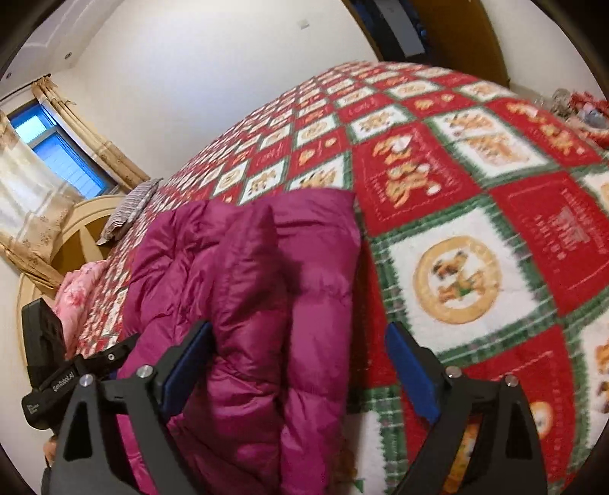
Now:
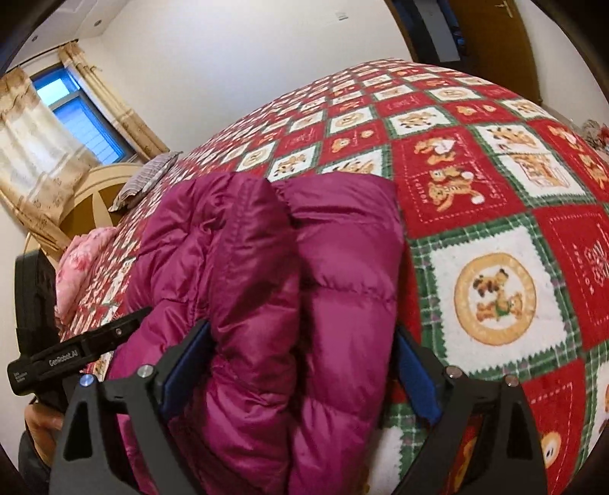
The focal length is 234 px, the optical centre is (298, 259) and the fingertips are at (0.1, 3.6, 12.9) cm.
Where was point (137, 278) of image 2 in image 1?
[130, 305]
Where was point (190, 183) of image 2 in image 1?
[171, 213]
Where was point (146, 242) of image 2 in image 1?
[136, 271]
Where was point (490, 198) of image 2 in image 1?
[445, 187]
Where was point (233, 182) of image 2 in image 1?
[208, 210]
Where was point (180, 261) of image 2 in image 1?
[169, 283]
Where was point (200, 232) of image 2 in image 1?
[184, 255]
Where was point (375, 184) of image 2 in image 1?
[332, 196]
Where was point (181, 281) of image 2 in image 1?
[171, 301]
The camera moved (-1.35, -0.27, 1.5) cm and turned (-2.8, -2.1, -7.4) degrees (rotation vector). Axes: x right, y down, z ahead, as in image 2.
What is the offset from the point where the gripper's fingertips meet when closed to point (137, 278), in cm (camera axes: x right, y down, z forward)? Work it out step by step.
In image 1: (130, 305)
Lens distortion: too large to triangulate
Depth ≈ 16.1 cm
Right of the camera ≈ -13.4 cm
Down from the camera ≈ 1.5 cm
Offset = (right, down, depth) - fingertips = (-13.4, 1.5, 16.1) - (0.1, 3.6, 12.9) = (-13.5, -2.1, 3.2) cm
Between the fingers? no
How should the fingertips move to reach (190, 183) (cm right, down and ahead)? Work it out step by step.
In image 1: (171, 213)
Lens distortion: too large to triangulate
Depth ≈ 17.0 cm
Right of the camera ≈ -8.9 cm
Down from the camera ≈ -6.3 cm
Offset = (right, down, depth) - fingertips = (-8.9, -6.3, 17.0) - (0.1, 3.6, 12.9) = (-9.0, -9.9, 4.1) cm
Between the fingers? no
